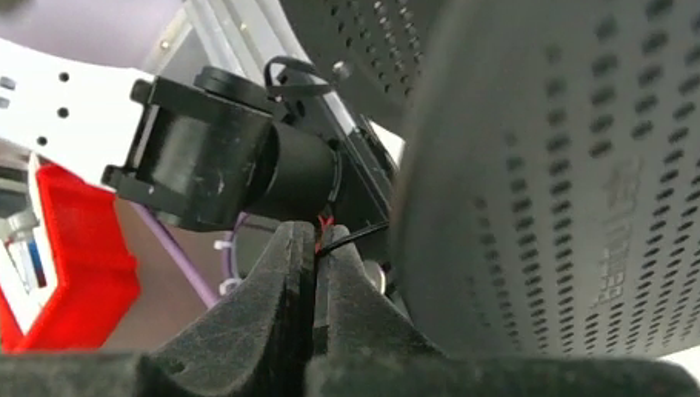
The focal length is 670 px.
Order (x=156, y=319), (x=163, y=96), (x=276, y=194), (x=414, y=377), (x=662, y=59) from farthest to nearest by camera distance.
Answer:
(x=156, y=319), (x=276, y=194), (x=163, y=96), (x=662, y=59), (x=414, y=377)

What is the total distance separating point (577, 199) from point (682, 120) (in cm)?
1.3

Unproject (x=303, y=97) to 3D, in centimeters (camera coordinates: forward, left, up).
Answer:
(48.5, 3.4, 7.4)

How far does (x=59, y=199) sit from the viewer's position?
604 mm

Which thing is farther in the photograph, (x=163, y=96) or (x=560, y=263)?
(x=163, y=96)

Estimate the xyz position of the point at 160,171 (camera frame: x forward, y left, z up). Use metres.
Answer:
(0.348, 0.099, 0.014)

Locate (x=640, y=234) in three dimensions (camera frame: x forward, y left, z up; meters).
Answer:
(0.085, -0.037, -0.005)

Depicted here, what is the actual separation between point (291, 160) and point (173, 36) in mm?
306

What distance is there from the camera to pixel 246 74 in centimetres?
55.5

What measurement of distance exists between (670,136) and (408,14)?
7.4 cm

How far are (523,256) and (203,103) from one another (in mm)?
291

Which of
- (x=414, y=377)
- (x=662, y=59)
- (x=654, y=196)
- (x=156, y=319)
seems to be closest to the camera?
(x=414, y=377)

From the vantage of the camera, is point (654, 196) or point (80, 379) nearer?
point (80, 379)

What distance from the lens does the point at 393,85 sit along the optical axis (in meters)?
0.146

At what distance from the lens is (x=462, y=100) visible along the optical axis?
5.5 cm

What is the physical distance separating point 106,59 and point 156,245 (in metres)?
0.206

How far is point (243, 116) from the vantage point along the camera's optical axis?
1.174 feet

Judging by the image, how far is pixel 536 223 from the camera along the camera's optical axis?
0.246 ft

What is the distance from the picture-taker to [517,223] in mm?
74

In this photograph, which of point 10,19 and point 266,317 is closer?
point 266,317

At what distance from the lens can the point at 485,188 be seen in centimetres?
6.6

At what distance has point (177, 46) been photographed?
64.0cm
